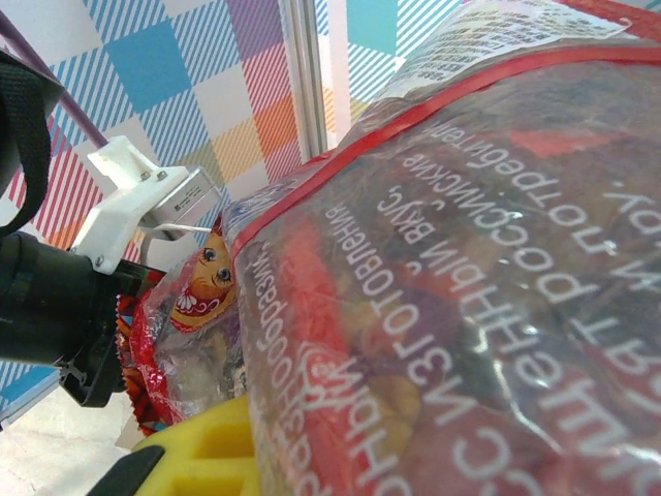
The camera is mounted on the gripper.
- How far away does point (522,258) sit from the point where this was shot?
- 5.5 cm
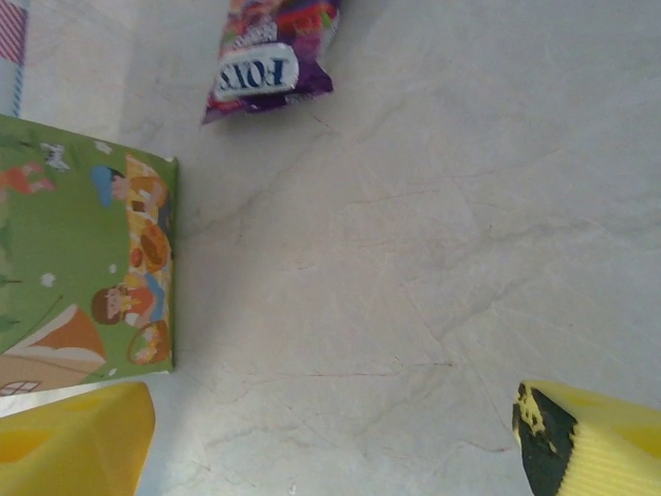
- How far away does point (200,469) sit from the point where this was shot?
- 35.4 cm
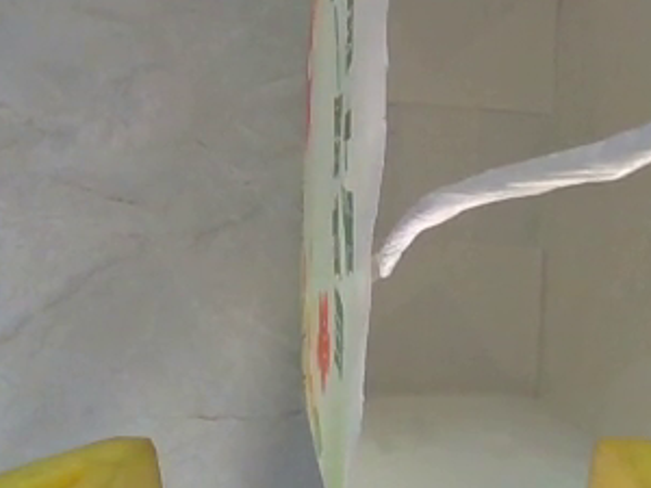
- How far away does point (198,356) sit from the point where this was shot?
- 39.2 cm
